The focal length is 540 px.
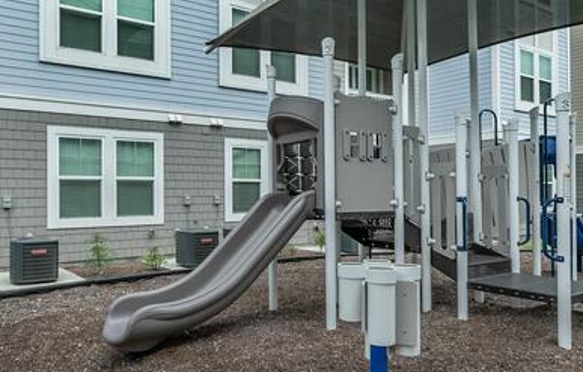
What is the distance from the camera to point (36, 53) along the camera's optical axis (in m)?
8.56

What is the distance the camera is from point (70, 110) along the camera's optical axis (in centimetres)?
888

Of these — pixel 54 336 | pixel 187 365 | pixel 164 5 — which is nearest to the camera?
pixel 187 365

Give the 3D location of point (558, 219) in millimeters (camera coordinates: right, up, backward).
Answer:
(2180, -266, -4629)

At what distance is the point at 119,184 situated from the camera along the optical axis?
941 cm

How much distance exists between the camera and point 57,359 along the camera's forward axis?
13.9 ft

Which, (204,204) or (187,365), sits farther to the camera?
(204,204)

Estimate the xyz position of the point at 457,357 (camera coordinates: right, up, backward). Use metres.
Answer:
(1.22, -1.27, -4.17)

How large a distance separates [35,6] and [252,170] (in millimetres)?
5194

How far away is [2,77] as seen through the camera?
324 inches

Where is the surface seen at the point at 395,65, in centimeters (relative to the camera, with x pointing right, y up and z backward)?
(95, 111, -500)

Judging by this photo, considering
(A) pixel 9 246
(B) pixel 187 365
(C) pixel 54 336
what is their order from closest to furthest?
(B) pixel 187 365 < (C) pixel 54 336 < (A) pixel 9 246

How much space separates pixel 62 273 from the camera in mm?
8207

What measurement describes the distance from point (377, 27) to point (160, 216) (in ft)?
16.9

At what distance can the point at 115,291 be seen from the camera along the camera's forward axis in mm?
6854

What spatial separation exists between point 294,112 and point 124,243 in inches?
219

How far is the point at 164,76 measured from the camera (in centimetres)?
997

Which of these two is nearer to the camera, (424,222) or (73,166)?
(424,222)

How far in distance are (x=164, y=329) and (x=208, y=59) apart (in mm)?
7365

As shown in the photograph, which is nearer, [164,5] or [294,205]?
[294,205]

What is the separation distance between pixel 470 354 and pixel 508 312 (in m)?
1.71

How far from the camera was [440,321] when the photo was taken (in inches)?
207

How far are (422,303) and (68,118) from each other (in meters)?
6.55
